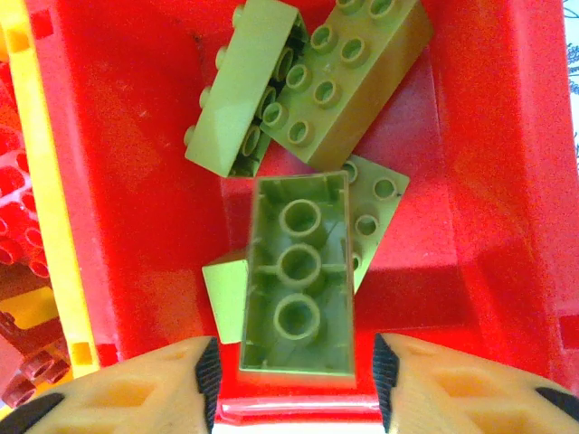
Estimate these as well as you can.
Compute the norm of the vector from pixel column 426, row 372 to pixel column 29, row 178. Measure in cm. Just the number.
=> 13.4
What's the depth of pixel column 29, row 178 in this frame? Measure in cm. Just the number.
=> 12.0
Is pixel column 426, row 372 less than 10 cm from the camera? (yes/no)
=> Yes.
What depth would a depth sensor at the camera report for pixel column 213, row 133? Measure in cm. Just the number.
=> 12.9
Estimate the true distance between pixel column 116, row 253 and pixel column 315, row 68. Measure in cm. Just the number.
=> 9.0
